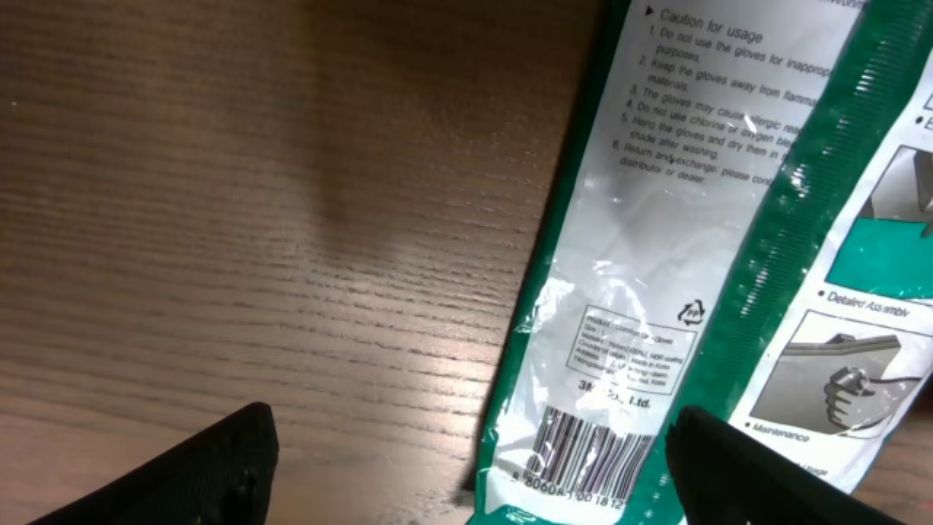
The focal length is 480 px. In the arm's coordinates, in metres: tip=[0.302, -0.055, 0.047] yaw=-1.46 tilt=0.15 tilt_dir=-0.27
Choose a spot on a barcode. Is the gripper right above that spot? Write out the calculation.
Barcode: pixel (588, 460)
Going straight down, the gripper lands at: (457, 313)
Offset right in the image ≈ 0.041 m
Offset up in the image ≈ -0.046 m
Image right, in the arm's axes = (cos(yaw), sin(yaw)) = (cos(-1.46), sin(-1.46)) = (0.111, -0.994)
Image up, in the arm's axes = (-sin(yaw), cos(yaw)) = (0.994, 0.111)
Move = offset right × image right + offset up × image up = 0.041 × (0.111, -0.994) + (-0.046) × (0.994, 0.111) = (-0.041, -0.046) m
New position = tip + move = (0.302, -0.055) + (-0.041, -0.046) = (0.261, -0.101) m
Distance to move = √((-0.041)² + (-0.046)²) = 0.062 m
Lined up (within 0.02 m)? 0.062 ≥ 0.02, so no
